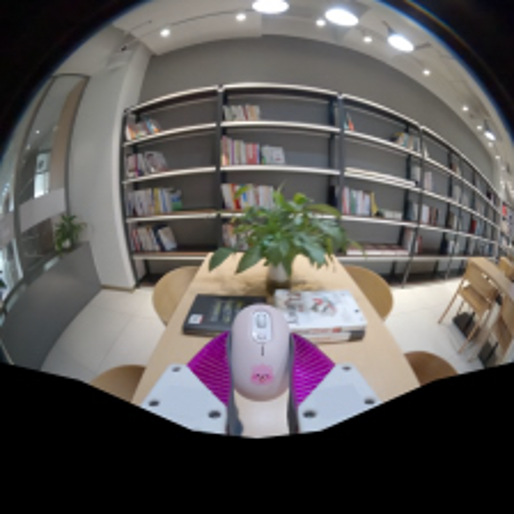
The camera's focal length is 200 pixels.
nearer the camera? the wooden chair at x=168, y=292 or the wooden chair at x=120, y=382 wooden chair at x=120, y=382
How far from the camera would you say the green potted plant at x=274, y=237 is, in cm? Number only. 61.4
